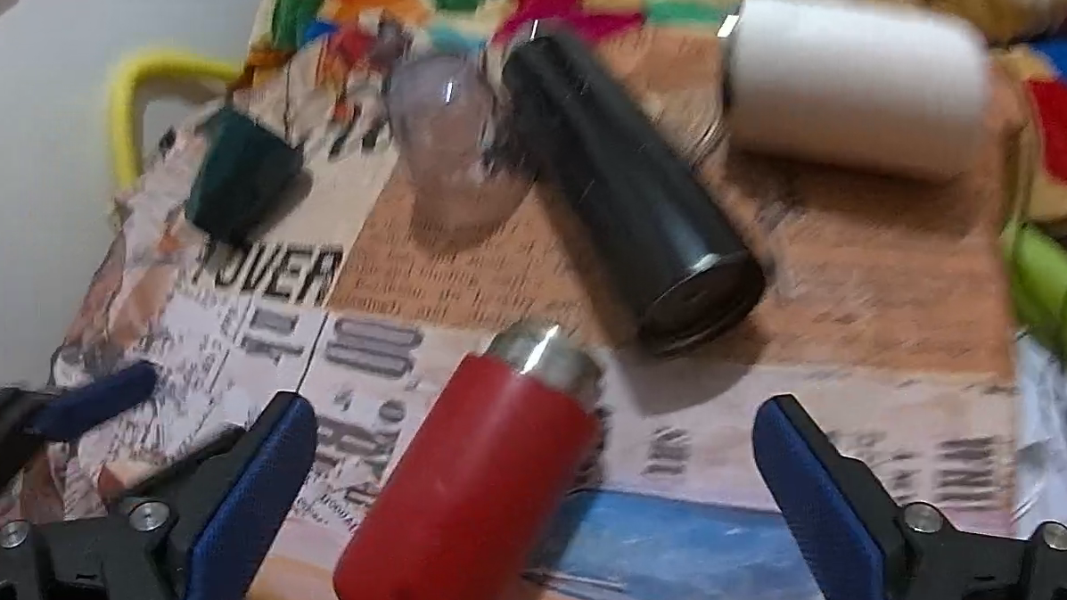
If you set aside whichever of the black flask seen at (627, 188) and the dark green cup is farther from the camera, is the black flask seen at (627, 188) what remains?
Yes
Hit the dark green cup sideways toward the farthest side edge of the frame. Which way is that, left or right?
Right
A robot computes the horizontal offset from the red flask seen at (471, 491) to the dark green cup in image pixels, with x increasing rightward. Is that offset positive or negative?
Negative
Using top-left origin pixel coordinates, which of the red flask seen at (471, 491) or the black flask seen at (627, 188) has the minimum vertical coordinate?
The black flask
After a horizontal flip of the picture, would the white flask seen at (850, 90) sit further to the right or left than the black flask seen at (627, 188)?
Left
After a 90-degree clockwise rotation of the image, is the white flask seen at (850, 90) positioned below or above the black flask seen at (627, 188)?
Below
